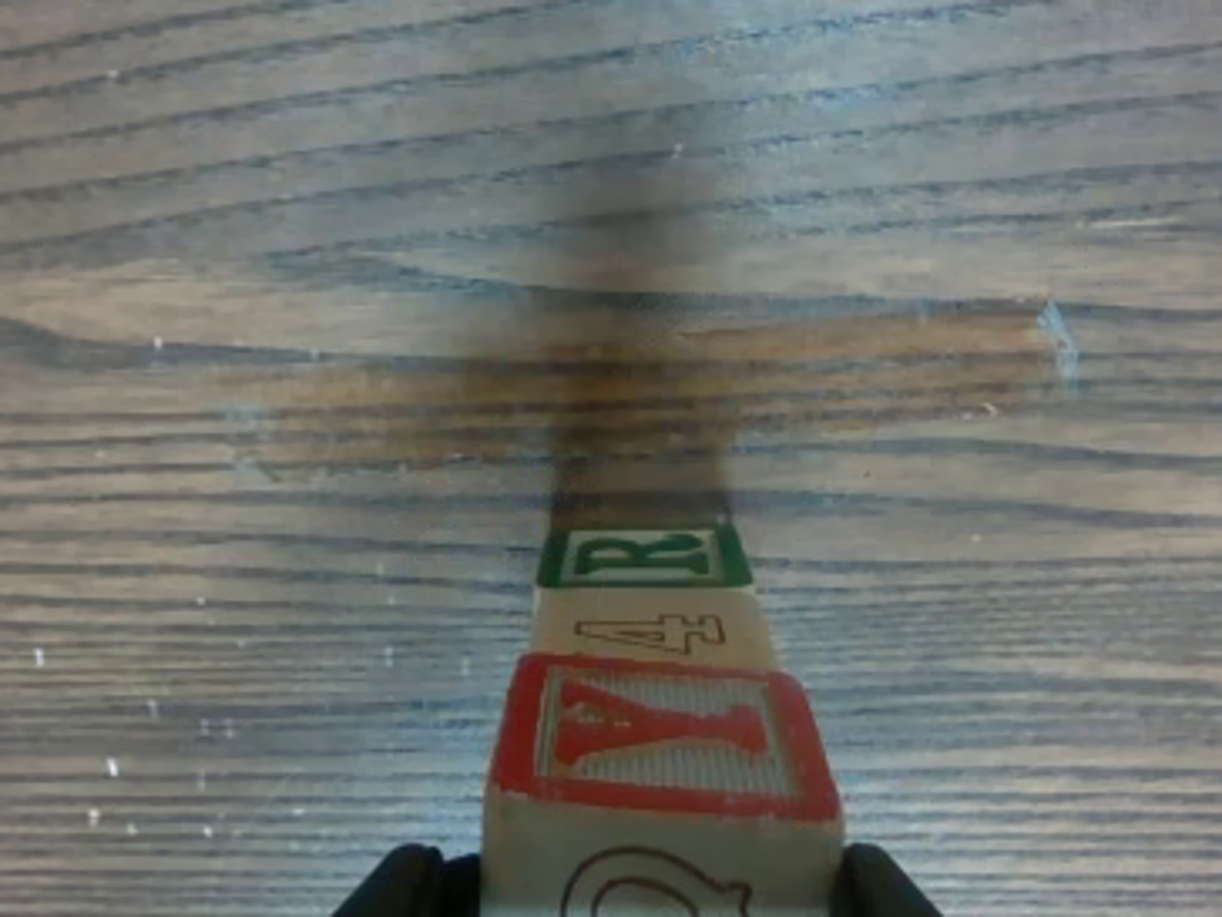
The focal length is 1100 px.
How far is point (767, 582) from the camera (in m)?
0.178
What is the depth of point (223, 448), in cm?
17.2
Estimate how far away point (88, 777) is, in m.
0.189
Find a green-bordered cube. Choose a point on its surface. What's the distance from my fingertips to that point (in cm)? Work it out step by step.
Where the fingertips would meet: at (602, 910), depth ≈ 9.5 cm
Green-bordered cube: at (589, 555), depth ≈ 16.1 cm
Ahead = object depth - fingertip depth = 16.1 - 9.5 = 6.6 cm
Right of the fingertips ≈ -0.3 cm
Down from the fingertips ≈ -2.9 cm
Distance = √(ahead² + right² + down²) = √(6.6² + (-0.3)² + (-2.9)²) = 7.2 cm
